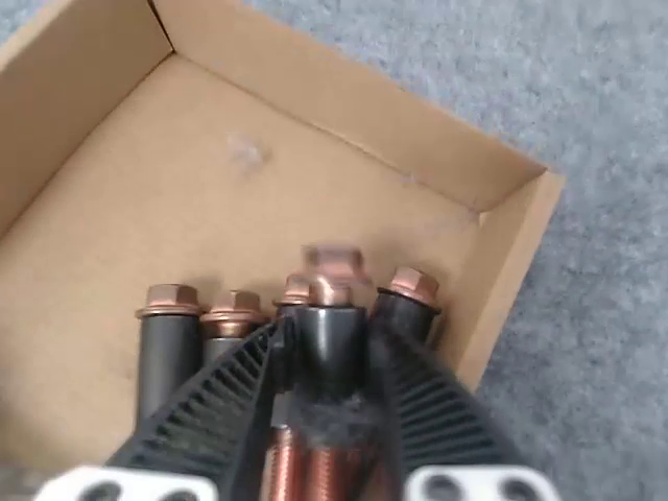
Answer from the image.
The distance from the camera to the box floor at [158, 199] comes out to 194 millimeters.
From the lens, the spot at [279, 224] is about 192 millimeters away.
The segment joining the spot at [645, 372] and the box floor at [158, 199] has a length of 206 millimeters.
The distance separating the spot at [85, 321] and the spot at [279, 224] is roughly 82 millimeters.
